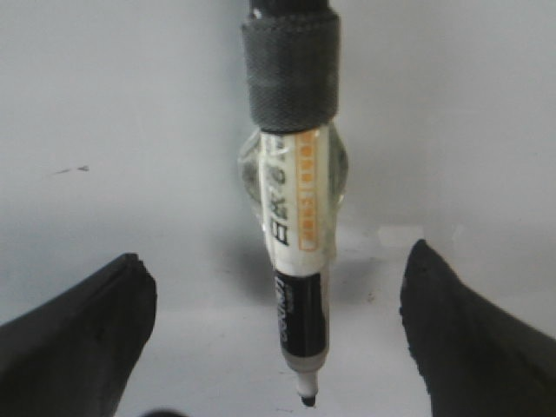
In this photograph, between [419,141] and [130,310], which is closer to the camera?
[130,310]

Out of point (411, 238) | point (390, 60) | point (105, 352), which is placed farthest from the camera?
point (411, 238)

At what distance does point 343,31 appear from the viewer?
11.0 cm

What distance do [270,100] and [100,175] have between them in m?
0.063

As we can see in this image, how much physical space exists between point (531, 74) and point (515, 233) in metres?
0.054

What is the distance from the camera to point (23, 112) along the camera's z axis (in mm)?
116

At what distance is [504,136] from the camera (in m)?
0.126

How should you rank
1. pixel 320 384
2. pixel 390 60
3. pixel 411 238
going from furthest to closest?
pixel 320 384 > pixel 411 238 > pixel 390 60

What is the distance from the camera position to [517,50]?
0.372 feet

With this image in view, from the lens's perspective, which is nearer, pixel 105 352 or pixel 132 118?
pixel 105 352

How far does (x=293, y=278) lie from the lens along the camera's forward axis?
4.40 inches

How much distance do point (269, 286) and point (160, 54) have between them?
0.085 meters

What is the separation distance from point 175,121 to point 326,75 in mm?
49

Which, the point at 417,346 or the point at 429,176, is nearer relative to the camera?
the point at 417,346

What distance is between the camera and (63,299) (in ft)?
0.282

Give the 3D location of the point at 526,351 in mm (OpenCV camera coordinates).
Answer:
(40, 26, 70)

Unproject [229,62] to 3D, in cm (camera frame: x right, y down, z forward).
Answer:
(-1.3, -3.3, 11.2)

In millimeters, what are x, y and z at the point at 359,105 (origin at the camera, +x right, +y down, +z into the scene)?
(22, -23, 119)

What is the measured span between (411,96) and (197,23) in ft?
0.198

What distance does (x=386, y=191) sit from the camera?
5.26 inches

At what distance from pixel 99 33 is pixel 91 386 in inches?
3.20

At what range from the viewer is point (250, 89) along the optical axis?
9.6 centimetres

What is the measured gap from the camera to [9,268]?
0.142 meters
